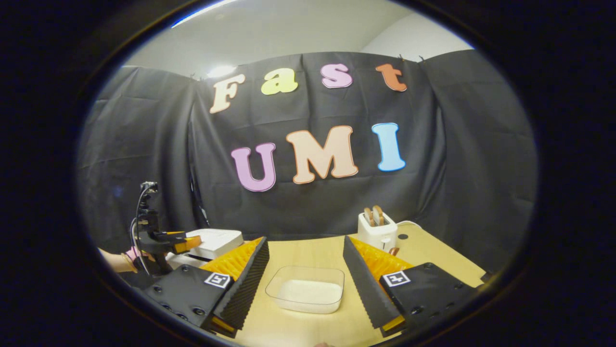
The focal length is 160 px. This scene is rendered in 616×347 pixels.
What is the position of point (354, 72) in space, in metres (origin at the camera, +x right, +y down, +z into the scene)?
(0.283, -0.739, 0.710)

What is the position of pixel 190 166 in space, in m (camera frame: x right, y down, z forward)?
(-0.762, -0.076, 0.781)

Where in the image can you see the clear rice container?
(306,295)

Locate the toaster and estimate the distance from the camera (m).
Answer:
(377, 230), 0.460 m

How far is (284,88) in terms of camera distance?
768 mm

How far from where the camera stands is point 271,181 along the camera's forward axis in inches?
32.89

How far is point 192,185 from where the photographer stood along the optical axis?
2.664ft

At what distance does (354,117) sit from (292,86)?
423 millimetres

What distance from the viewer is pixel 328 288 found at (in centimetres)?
35.8

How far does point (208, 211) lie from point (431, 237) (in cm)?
133.9

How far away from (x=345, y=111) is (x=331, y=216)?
2.159 ft

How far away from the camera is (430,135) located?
0.686 metres

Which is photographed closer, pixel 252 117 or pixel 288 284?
pixel 288 284

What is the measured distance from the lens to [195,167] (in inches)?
31.27

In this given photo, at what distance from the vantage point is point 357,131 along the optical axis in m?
0.756

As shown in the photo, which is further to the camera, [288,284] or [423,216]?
[423,216]

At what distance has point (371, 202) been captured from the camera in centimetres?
78.7

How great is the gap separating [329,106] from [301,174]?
0.451 m

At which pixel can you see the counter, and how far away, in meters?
[308, 250], 0.641 meters
